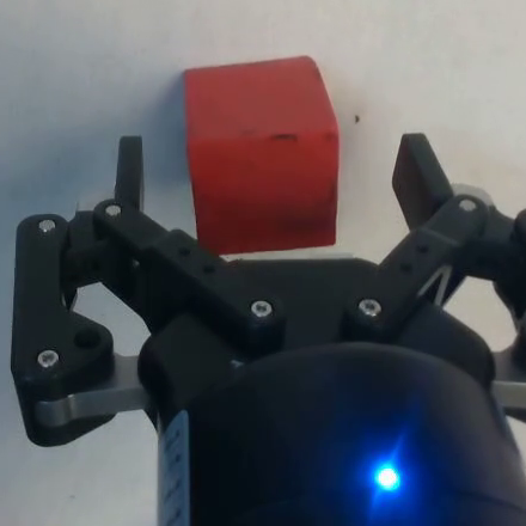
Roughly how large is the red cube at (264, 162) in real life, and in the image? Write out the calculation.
Real span: about 6.8 cm
Edge pixels: (255, 63), (273, 249)
Apparent span = sqrt((273 - 255)^2 + (249 - 63)^2) = 187 px
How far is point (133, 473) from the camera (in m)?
0.44
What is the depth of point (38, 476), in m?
0.44
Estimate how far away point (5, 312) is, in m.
0.35
